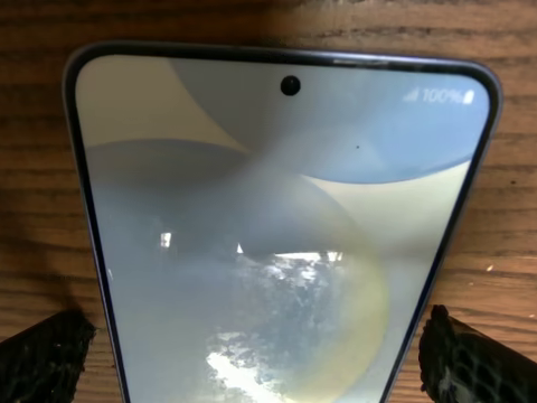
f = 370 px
### Which way and how far, on each of its three axes, should the hand travel to reach the phone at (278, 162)?
A: right: 0.2 inches, then down: 1.9 inches, then back: 0.2 inches
B: right: 0.2 inches, then up: 1.9 inches, then back: 0.2 inches
B

